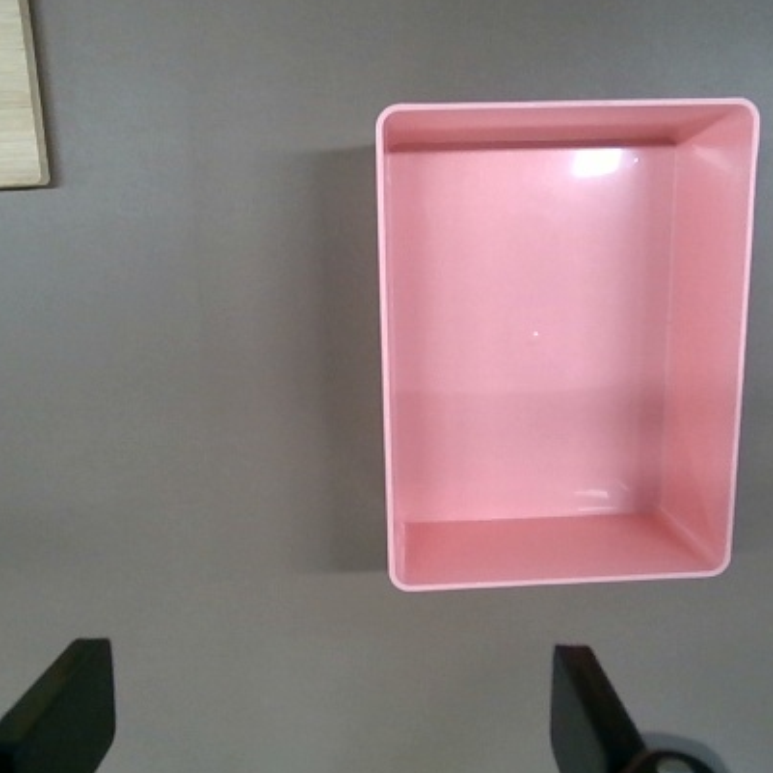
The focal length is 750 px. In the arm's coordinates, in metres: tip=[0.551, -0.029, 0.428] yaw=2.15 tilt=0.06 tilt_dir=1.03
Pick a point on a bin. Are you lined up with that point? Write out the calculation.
Bin: at (712, 326)
Where the gripper would land: (354, 370)
Error right in the image ~ 0.255 m
Error up in the image ~ 0.037 m
Image right, in the arm's axes = (cos(yaw), sin(yaw)) = (cos(2.15), sin(2.15)) = (-0.547, 0.837)
Image up, in the arm's axes = (-sin(yaw), cos(yaw)) = (-0.837, -0.547)
Move = error right * image right + error up * image up = 0.255 * (-0.547, 0.837) + 0.037 * (-0.837, -0.547) = (-0.170, 0.193) m
Goal = tip + move = (0.551, -0.029) + (-0.170, 0.193) = (0.381, 0.164) m
Length of the move = sqrt((-0.170)**2 + 0.193**2) = 0.257 m
Lined up (within 0.02 m)? 0.257 >= 0.02, so no
